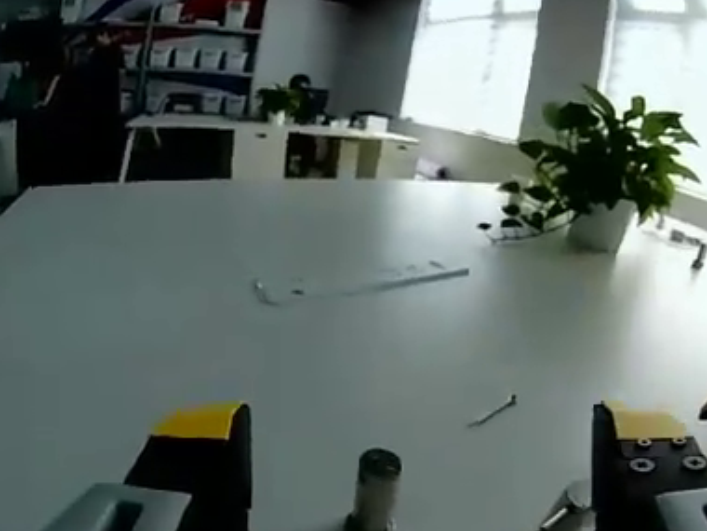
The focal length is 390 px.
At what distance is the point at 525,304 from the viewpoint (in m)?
0.467

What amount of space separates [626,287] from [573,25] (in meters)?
2.655

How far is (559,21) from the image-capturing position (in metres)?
2.254

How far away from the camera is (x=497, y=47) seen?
2.953 meters

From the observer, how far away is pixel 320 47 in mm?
4910

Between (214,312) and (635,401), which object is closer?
(635,401)

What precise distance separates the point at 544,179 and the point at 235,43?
494.7 cm

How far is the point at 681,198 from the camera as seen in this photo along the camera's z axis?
1.741 meters

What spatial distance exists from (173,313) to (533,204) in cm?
68.1

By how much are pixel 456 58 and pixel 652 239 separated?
10.382 ft

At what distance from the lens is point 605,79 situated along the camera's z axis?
2088 millimetres

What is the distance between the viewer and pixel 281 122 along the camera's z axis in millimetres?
3123

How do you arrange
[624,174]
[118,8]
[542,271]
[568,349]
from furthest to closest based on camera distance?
[118,8] → [624,174] → [542,271] → [568,349]

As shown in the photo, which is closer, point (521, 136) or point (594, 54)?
point (594, 54)

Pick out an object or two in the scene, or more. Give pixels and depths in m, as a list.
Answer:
- potted plant (598, 164): 0.664 m

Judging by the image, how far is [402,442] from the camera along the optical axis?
0.250 metres

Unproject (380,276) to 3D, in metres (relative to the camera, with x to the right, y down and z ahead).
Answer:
(0.034, 0.014, 0.505)

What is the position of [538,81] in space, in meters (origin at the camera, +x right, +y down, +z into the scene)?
(1.376, -1.402, 2.522)
